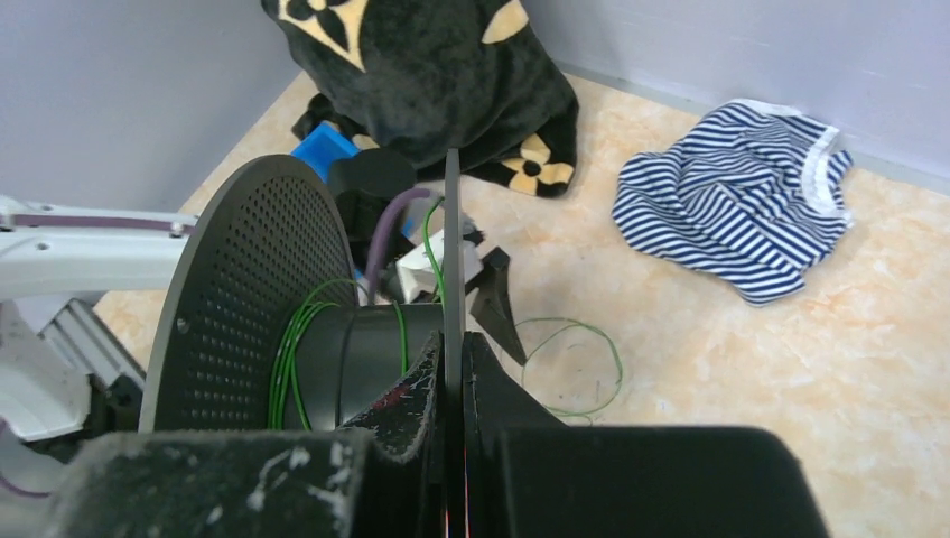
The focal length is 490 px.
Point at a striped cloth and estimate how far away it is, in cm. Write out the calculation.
Pixel: (730, 204)
Endpoints: (661, 153), (839, 238)
Size in the image = sqrt((839 - 661)**2 + (238 - 153)**2) = 197 px
Real size ~ 19.8 cm
Depth = focal length * real size / size in the image = 490 * 19.8 / 197 = 49.2 cm
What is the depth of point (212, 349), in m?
0.124
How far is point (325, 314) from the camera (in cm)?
17.4
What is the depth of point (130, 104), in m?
0.733
